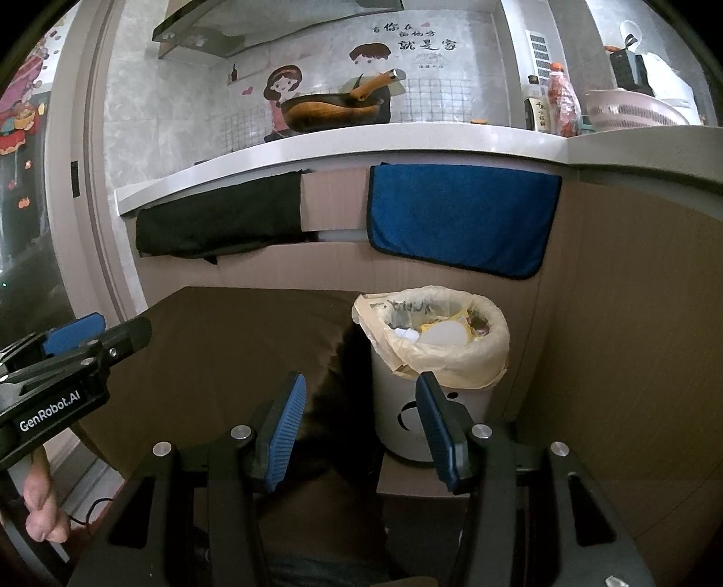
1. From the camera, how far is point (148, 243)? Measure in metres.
0.693m from the camera.
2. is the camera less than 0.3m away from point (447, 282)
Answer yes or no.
no
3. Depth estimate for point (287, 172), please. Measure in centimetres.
54.2cm from the camera.
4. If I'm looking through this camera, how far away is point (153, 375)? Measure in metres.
About 0.361m.
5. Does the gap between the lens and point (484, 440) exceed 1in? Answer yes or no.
yes
